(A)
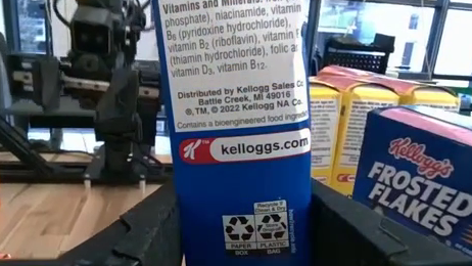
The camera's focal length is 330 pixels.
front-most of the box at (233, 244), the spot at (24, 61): The box at (233, 244)
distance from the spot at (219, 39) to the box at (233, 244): 2.1 inches
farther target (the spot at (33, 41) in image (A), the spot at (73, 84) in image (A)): The spot at (33, 41) in image (A)
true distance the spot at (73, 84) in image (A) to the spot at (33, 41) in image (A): 138.5 inches
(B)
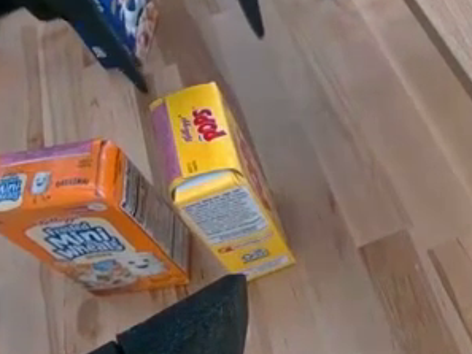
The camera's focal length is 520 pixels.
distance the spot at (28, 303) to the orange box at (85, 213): 6.0 inches
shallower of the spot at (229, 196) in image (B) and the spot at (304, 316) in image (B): The spot at (229, 196) in image (B)
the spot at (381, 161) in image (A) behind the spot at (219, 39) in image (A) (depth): 3.1 inches
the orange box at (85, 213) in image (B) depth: 12.1 inches
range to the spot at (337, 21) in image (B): 19.2 inches
